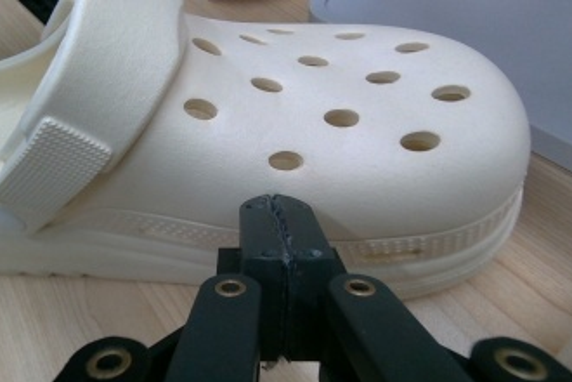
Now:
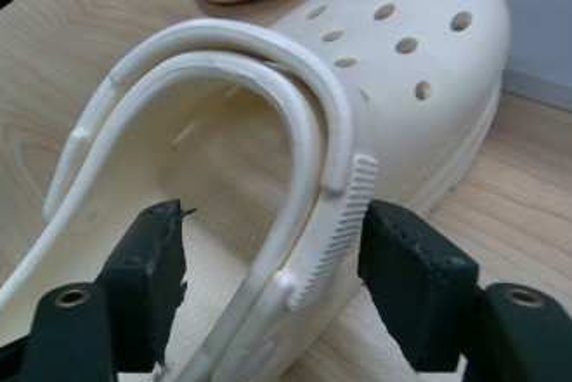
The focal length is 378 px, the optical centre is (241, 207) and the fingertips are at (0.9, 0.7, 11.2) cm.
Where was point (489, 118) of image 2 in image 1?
[403, 135]
